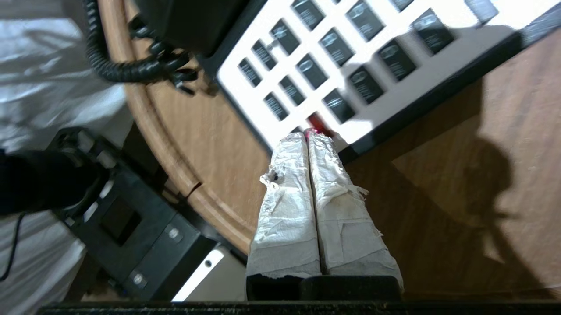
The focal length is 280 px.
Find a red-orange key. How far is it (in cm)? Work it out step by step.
Location: (316, 124)
Edge pixels: (310, 115), (329, 137)
Size in the image = √((329 - 310)² + (137 - 115)²) = 29 px
Real size ≈ 1.4 cm
Depth = focal length × real size / size in the image = 280 × 1.4 / 29 = 13.5 cm
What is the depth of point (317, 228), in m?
0.082
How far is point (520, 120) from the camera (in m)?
0.134
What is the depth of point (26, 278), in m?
0.748
